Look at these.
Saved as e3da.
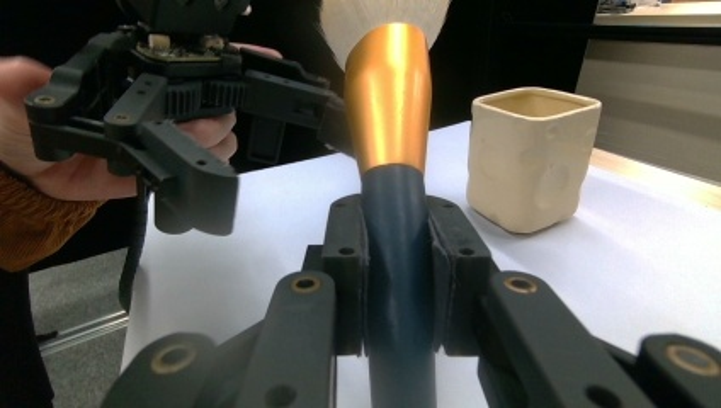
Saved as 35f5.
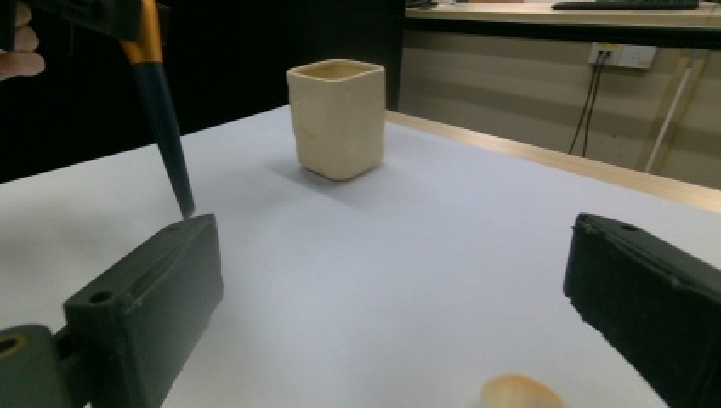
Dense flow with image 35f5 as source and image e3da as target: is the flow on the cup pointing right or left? Right
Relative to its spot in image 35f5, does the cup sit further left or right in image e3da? Right
